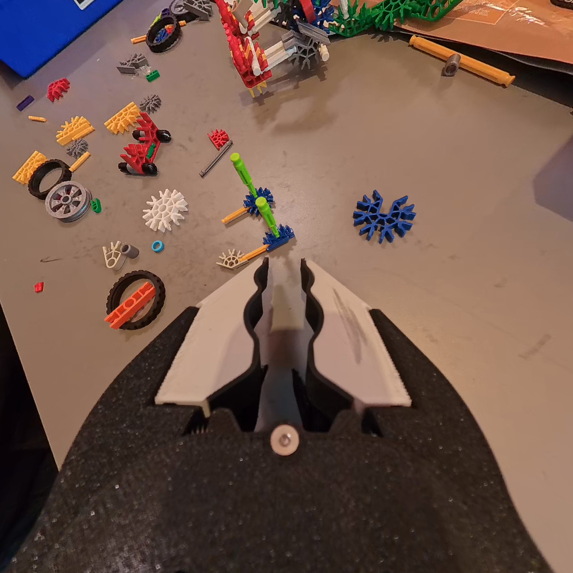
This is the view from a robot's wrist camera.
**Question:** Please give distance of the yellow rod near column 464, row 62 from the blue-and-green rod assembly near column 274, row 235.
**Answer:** About 193 mm, straight-line.

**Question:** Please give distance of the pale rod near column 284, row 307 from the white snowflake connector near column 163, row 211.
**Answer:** About 132 mm, straight-line.

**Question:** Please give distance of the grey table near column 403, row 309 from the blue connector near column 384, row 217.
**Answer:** About 61 mm, straight-line.

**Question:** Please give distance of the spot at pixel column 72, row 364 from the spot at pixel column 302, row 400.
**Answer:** About 173 mm, straight-line.

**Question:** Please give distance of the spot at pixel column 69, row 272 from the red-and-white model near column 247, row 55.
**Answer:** About 230 mm, straight-line.

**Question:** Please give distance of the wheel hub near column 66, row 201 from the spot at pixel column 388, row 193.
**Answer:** About 283 mm, straight-line.

